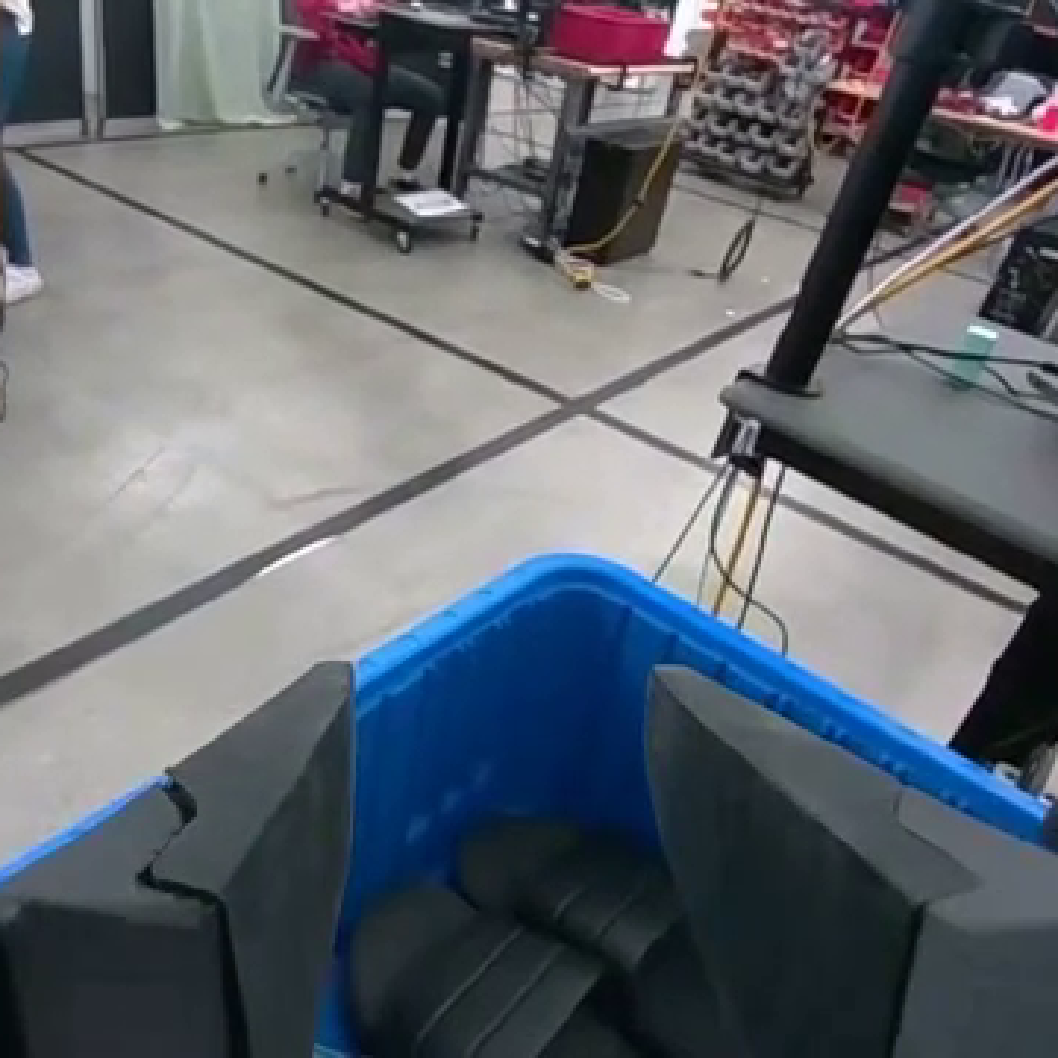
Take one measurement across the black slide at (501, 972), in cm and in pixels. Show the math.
Real size ≈ 14.1 cm
Endpoints: (348, 972), (603, 972)
Apparent size = 603 − 348 = 255 px
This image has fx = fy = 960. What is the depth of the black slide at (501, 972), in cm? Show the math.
Distance = focal length × real size / apparent size = 960 × 14.1 / 255 = 53.1 cm
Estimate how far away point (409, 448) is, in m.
3.05
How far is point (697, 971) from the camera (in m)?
0.55
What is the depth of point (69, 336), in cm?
341.0
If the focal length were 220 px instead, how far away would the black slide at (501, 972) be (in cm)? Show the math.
Distance = focal length × real size / apparent size = 220 × 14.1 / 255 = 12.2 cm
